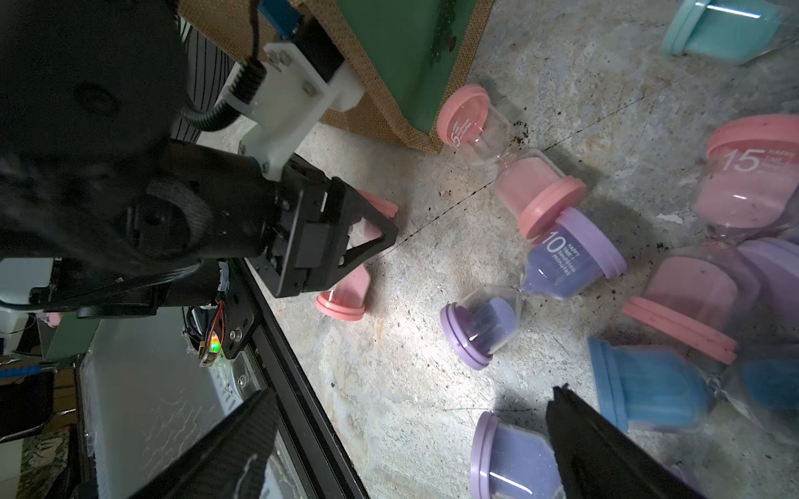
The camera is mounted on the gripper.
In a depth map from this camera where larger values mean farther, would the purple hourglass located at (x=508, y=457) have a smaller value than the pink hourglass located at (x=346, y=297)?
Yes
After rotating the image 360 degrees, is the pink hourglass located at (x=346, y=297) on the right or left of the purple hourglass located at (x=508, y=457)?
Left
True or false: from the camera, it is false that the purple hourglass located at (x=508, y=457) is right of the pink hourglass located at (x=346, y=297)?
False
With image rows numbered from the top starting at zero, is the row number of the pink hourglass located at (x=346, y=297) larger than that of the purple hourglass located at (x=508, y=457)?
No
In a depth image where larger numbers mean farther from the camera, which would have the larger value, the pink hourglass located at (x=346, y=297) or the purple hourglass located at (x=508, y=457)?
The pink hourglass
